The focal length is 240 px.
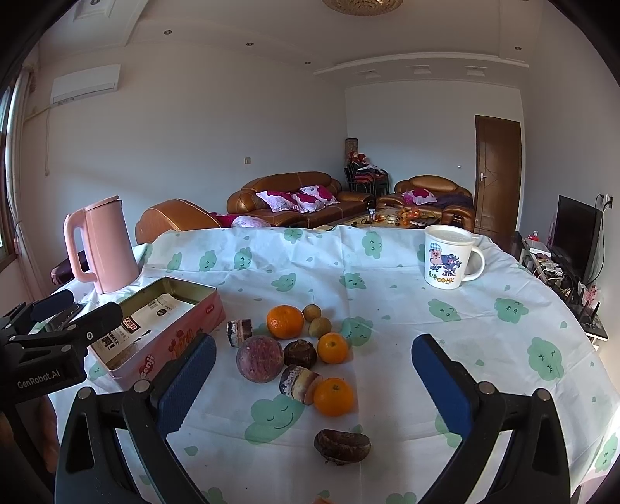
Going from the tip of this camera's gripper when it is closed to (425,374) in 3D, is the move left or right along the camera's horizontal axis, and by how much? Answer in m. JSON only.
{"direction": "right", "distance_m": 0.047}

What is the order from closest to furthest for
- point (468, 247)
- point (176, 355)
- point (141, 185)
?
1. point (176, 355)
2. point (468, 247)
3. point (141, 185)

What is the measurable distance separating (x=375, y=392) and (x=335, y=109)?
16.108 feet

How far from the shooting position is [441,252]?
356 mm

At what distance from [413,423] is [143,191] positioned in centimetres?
269.0

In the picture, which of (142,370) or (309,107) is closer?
(142,370)

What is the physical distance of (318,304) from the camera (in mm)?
365

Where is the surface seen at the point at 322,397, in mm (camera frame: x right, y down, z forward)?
(8, 109, 179)

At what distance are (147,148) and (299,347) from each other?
2656 mm

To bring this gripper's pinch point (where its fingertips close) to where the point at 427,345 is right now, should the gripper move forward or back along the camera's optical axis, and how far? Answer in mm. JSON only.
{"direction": "back", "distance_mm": 39}

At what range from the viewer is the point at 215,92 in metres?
2.16

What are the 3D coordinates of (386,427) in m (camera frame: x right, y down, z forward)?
(0.065, 0.141, 0.168)

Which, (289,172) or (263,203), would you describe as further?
(289,172)

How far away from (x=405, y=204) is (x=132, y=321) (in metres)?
3.47

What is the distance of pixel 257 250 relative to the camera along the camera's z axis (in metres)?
0.52

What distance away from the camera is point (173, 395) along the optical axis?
62 millimetres

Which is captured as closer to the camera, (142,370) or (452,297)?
(142,370)

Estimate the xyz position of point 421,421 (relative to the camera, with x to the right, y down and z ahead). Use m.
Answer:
(0.098, 0.140, 0.166)

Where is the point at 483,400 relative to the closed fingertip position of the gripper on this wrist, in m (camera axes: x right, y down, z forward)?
(0.054, 0.007, -0.076)

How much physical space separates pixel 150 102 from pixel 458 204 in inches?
165.64

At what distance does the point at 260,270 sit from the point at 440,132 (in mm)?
4377

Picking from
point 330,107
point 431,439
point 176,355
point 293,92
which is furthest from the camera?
point 330,107

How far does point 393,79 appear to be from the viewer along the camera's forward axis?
3256 mm

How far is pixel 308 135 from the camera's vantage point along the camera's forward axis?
3.56 m

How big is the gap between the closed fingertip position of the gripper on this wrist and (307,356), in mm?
125

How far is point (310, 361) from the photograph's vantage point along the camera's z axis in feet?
0.79

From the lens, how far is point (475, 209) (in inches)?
133.12
